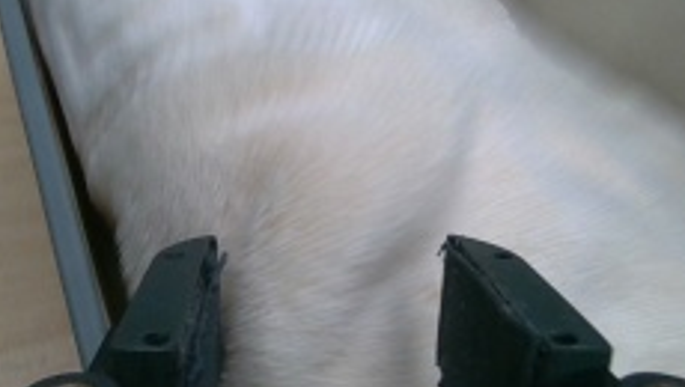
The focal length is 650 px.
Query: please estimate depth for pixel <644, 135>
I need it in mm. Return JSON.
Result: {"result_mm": 223}
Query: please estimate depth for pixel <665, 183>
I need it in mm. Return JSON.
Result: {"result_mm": 214}
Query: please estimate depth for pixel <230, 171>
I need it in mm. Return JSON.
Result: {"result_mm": 155}
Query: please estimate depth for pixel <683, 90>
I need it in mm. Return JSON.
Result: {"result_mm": 218}
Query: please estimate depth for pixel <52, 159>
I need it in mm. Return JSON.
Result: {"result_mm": 93}
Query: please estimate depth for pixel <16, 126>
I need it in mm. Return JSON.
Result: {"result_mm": 220}
